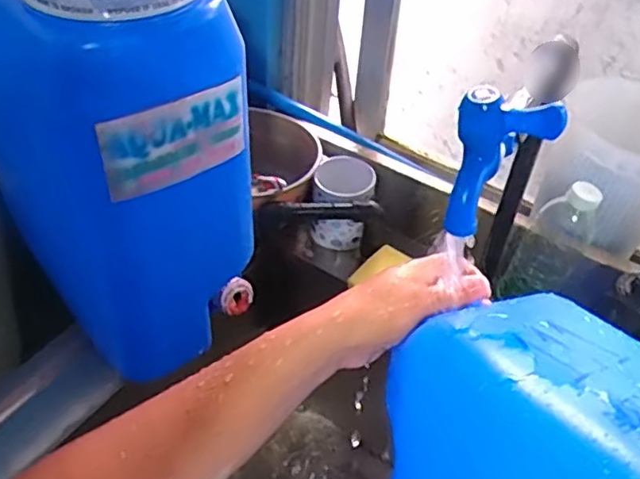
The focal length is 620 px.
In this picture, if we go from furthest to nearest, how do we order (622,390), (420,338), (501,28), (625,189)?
(501,28)
(625,189)
(420,338)
(622,390)

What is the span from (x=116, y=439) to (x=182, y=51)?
261 millimetres

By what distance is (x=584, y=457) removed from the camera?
0.29m

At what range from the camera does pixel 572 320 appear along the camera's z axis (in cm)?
40.0

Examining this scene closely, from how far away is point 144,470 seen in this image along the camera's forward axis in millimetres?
380

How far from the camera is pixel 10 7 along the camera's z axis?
1.454ft

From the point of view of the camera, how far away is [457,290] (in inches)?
16.56

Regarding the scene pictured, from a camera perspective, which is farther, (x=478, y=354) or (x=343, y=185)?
(x=343, y=185)

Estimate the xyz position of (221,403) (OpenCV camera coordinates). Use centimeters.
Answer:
(-6.1, 10.1, 39.3)

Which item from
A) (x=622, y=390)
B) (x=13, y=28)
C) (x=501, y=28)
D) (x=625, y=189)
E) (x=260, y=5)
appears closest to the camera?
(x=622, y=390)

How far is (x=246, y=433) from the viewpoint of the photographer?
0.40 m

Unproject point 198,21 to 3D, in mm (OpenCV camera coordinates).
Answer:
(-88, -157, 440)

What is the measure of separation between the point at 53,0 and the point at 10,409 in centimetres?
45.7

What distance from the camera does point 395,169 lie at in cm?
82.2

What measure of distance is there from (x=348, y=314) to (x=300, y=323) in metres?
0.04

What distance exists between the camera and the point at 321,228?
2.700 ft

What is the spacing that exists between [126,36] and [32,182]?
0.29 m

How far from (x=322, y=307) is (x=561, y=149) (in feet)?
1.56

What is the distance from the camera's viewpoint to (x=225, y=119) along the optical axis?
501 mm

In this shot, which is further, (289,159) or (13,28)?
(289,159)

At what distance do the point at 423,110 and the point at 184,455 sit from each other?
659mm

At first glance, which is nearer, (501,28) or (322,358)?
(322,358)

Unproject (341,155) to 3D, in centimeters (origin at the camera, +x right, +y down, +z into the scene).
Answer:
(2.9, -11.4, 83.2)
